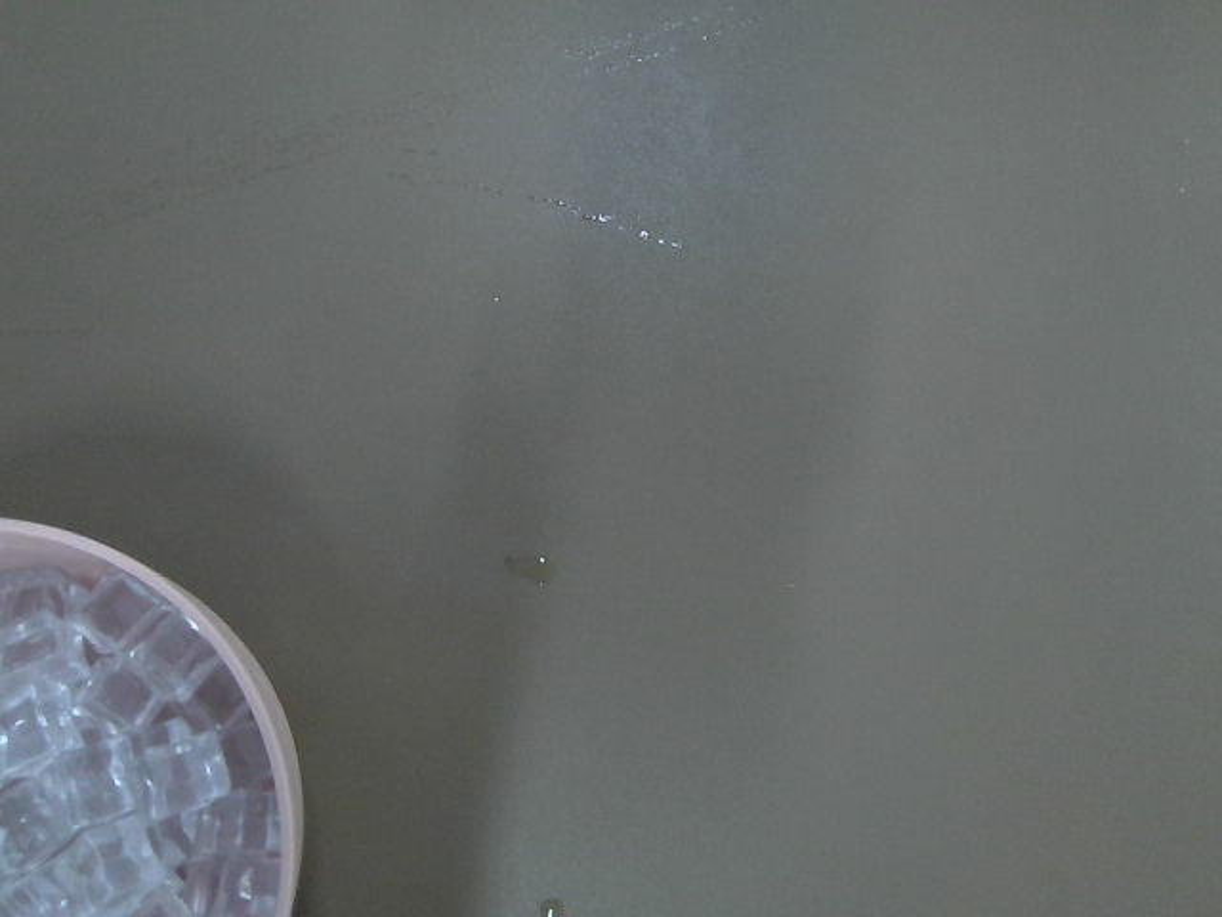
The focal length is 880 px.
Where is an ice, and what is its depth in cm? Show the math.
Pixel: (184, 772)
Edges: (174, 742), (193, 808)
Span in the image = √((193 − 174)² + (808 − 742)²) = 69 px
Real span ≈ 2.3 cm
Depth = focal length × real span ÷ span in the image = 880 × 2.3 ÷ 69 = 29.3 cm
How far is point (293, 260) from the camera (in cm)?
37.8
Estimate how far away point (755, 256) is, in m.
0.390
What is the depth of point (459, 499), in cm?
36.8
